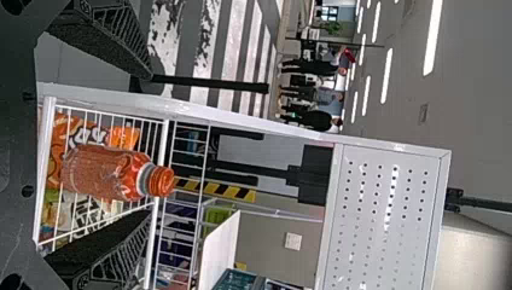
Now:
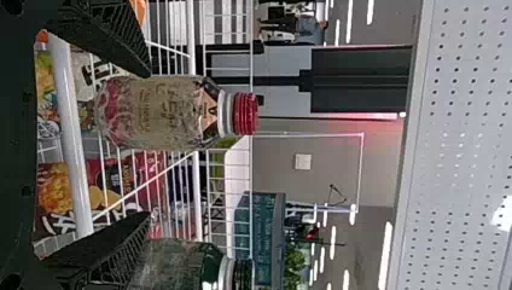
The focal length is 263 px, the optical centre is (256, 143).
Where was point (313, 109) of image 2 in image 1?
[300, 199]
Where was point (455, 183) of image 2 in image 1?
out of view
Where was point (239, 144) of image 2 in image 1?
[225, 224]
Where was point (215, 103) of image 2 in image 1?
moved
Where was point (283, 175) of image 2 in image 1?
[272, 252]
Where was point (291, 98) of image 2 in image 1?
hidden
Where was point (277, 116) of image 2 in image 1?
[273, 192]
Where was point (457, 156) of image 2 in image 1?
out of view
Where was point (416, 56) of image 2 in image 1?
[321, 236]
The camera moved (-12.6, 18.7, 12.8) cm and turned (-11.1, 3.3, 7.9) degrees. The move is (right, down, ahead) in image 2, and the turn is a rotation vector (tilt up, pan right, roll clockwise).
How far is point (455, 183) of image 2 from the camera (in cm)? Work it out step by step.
Match in image 1: out of view, so can't triangulate
Depth ≈ 41.1 cm
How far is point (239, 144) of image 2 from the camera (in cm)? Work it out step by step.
Match in image 1: (225, 224)
Lens distortion: small
With the camera's turn undone = (225, 224) rotated by (11.1, -3.3, -7.9) degrees = (219, 176)
Shift in y = 176 - 144 = 32 px
Pixels from centre = 176 - 143 = 33 px
Depth = (focal length · move down - pixels from centre · move ahead) / shift = (263 · 18.7 - 33 · 12.8) / 32 = (4918.1 - 422.4) / 32 = 4495.7 / 32 = 140.5 cm
